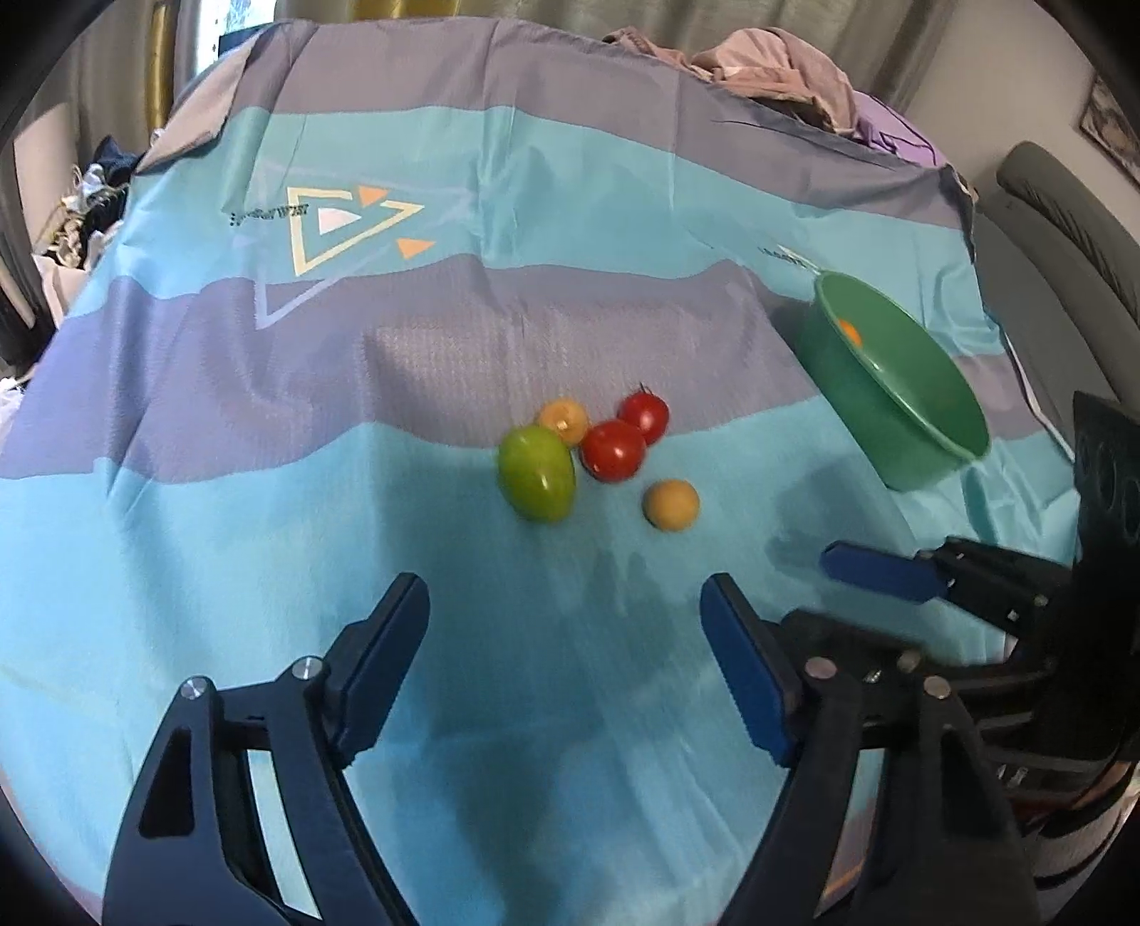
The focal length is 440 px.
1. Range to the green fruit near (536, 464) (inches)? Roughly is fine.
about 7 inches
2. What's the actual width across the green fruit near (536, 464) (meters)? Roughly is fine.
about 0.03 meters
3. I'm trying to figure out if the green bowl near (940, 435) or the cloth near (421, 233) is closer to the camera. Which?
the green bowl
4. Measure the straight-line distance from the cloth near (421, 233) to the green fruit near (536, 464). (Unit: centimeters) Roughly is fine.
about 25 centimeters
